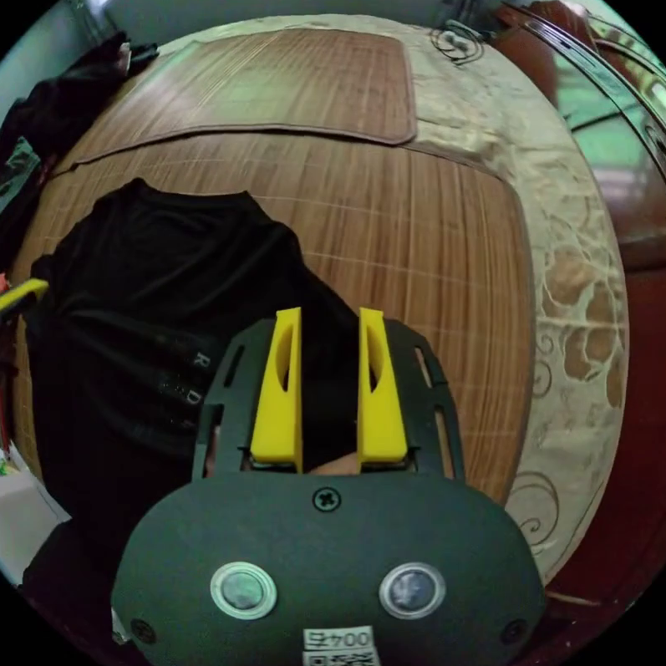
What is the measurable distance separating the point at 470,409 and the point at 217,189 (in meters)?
0.38

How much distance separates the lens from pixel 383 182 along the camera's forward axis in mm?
233

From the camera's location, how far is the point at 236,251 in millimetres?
222

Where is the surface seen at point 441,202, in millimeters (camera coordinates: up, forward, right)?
(153, 230, 130)

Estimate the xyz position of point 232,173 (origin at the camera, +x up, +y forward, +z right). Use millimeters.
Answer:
(199, 234, -128)

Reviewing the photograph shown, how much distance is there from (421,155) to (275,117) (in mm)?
218

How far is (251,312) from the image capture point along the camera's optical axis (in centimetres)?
22.2

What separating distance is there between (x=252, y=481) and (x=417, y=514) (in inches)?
1.55

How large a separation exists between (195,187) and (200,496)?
0.33 m

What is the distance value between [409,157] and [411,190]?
0.196 ft

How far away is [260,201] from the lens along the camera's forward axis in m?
0.23

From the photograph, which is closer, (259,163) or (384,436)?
(384,436)

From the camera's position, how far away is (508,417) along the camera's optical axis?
0.668 ft

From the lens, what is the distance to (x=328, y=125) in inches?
9.44

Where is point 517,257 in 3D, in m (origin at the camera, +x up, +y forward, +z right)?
(0.090, 0.222, 0.229)

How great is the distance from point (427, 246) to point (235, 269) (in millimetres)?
203

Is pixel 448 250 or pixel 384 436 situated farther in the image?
pixel 448 250

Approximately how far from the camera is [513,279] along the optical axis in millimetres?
220

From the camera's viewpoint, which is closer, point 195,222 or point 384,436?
point 384,436

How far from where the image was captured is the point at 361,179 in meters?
0.23

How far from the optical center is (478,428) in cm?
20.4
